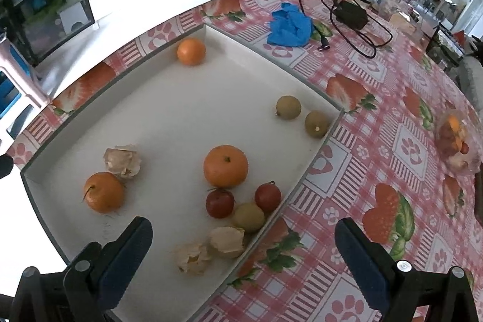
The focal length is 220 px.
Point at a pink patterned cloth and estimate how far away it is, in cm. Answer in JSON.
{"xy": [293, 312], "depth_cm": 15.9}
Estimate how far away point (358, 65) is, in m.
0.319
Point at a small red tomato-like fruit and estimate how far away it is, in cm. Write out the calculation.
Pixel: (219, 203)
Opposite edges: (220, 188), (220, 218)
Size in the image = 218 - 188 = 30 px
True size ~ 2.5 cm
Depth = focal length * true size / size in the image = 220 * 2.5 / 30 = 18.3 cm
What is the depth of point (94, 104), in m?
0.192
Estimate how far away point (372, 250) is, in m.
0.072
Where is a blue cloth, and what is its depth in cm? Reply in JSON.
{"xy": [291, 27], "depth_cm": 32.1}
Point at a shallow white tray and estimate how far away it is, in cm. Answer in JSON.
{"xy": [165, 107], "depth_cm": 22.7}
